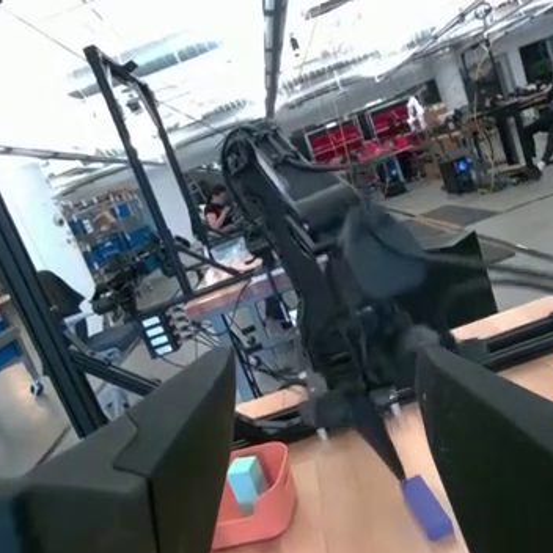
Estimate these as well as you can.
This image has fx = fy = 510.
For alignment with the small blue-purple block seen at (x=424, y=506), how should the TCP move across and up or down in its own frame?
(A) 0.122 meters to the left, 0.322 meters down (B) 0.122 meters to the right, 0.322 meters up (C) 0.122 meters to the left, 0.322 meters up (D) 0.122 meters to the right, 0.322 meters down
(D)

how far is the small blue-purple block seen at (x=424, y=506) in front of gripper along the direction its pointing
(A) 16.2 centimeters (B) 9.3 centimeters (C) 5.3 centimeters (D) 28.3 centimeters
(D)

